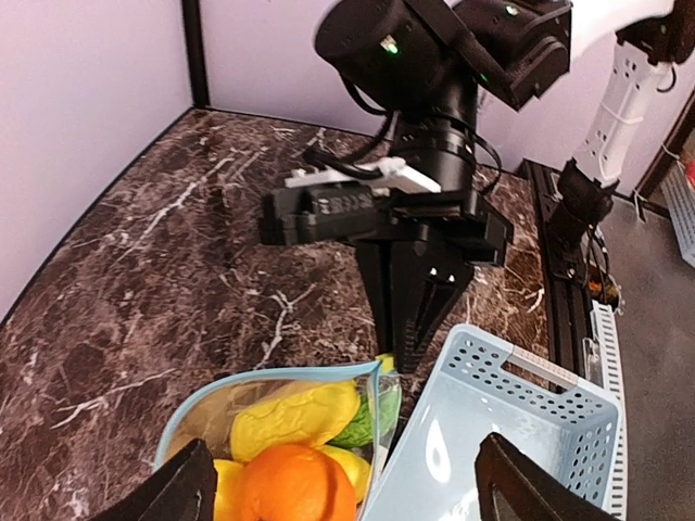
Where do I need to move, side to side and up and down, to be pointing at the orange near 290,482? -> left by 0.03 meters / down by 0.10 meters
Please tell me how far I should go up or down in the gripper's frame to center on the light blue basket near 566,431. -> down by 0.23 meters
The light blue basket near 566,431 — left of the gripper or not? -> no
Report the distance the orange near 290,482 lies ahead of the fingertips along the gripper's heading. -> 0.06 meters
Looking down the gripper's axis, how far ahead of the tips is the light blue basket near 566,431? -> 0.17 meters
